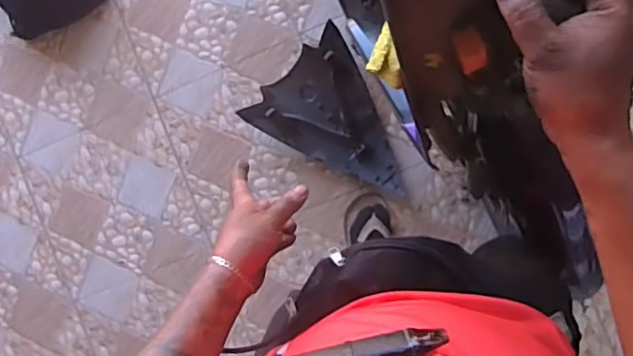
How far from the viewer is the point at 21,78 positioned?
1.491 meters

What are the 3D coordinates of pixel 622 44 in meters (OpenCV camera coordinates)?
(0.190, -0.083, 0.364)

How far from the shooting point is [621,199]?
369 millimetres

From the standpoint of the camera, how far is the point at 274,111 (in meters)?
1.357

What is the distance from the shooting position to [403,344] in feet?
1.295

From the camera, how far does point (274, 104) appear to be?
1.361 m

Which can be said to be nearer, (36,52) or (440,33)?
(440,33)

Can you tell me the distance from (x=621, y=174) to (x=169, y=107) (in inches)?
48.87

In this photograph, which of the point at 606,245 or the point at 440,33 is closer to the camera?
the point at 606,245

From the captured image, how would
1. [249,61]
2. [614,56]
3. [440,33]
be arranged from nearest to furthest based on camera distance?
1. [614,56]
2. [440,33]
3. [249,61]

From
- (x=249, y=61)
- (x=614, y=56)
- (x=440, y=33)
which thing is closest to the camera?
(x=614, y=56)

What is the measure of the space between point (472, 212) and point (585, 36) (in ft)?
3.508

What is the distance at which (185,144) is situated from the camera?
1.467m

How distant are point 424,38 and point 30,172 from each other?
4.035 feet

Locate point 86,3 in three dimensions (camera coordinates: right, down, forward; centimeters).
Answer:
(-56.1, -42.6, 142.9)

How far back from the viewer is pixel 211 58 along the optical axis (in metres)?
1.447

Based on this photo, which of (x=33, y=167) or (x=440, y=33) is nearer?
(x=440, y=33)

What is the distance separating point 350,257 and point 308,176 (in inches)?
31.98

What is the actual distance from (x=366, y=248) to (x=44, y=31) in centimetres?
121.0

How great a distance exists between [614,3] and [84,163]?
4.474 ft

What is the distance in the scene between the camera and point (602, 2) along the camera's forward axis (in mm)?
365

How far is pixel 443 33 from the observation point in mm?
613

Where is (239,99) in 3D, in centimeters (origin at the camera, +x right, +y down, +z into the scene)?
(-19.2, -19.4, 145.2)
